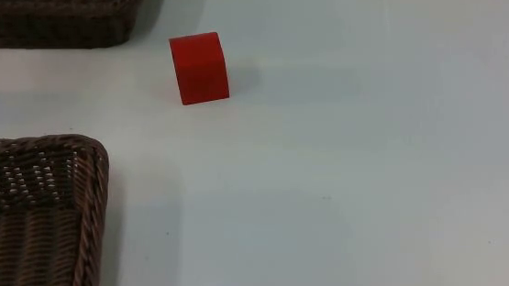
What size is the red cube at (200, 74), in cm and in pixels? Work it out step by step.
True size ≈ 6.6 cm
Edge pixels: (194, 34), (205, 101)
Size in the image = √((205 − 194)² + (101 − 34)²) = 68 px
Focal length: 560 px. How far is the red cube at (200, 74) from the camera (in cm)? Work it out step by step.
Distance from the camera = focal length × true size / size in the image = 560 × 6.6 / 68 = 54.4 cm
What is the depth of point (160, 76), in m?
0.599
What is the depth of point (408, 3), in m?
0.665
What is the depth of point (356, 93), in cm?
56.7
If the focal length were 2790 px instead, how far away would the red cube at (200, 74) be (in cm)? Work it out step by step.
Distance from the camera = focal length × true size / size in the image = 2790 × 6.6 / 68 = 270.8 cm
